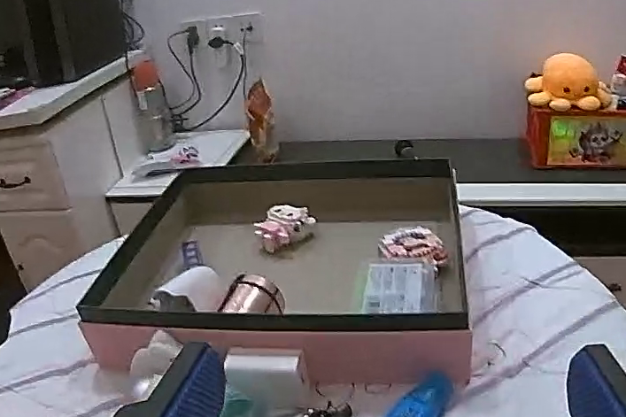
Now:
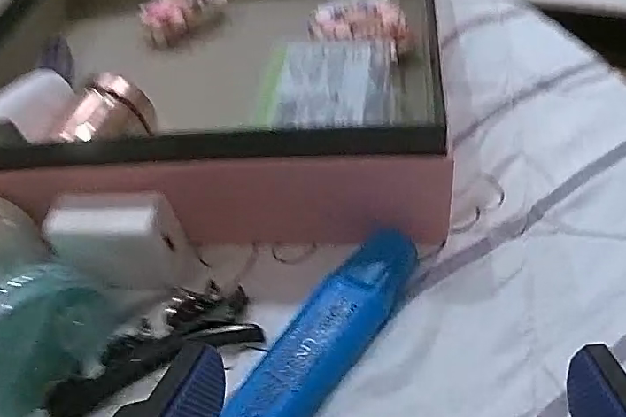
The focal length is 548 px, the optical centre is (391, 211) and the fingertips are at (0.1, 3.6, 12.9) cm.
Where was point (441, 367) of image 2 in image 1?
out of view
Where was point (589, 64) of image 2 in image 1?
[566, 266]
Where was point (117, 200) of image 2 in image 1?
[270, 352]
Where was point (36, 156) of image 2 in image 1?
[207, 320]
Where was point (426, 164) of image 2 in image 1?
[456, 335]
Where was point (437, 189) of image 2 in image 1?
[464, 350]
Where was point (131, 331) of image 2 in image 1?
out of view
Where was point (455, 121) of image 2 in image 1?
[474, 311]
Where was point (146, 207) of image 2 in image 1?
[292, 357]
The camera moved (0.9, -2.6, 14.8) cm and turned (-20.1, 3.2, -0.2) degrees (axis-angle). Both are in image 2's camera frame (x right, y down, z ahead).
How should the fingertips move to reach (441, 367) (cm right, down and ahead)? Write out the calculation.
Match in image 1: out of view, so can't triangulate
Estimated depth ≈ 17.8 cm
Right of the camera ≈ 1.7 cm
Down from the camera ≈ 5.2 cm
From the fingertips = (right, down, depth) - fingertips = (1.7, 5.2, 17.8) - (0.1, 3.6, 12.9) = (1.6, 1.6, 4.9) cm
Would the fingertips close on that exact spot? no
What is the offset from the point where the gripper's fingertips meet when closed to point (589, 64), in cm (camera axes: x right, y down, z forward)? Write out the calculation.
Match in image 1: (566, 266)
Lens distortion: too large to triangulate
Estimated depth ≈ 29.3 cm
Right of the camera ≈ 11.4 cm
Down from the camera ≈ -8.5 cm
From the fingertips = (right, down, depth) - fingertips = (11.4, -8.5, 29.3) - (0.1, 3.6, 12.9) = (11.3, -12.1, 16.4) cm
Would the fingertips close on that exact spot? no
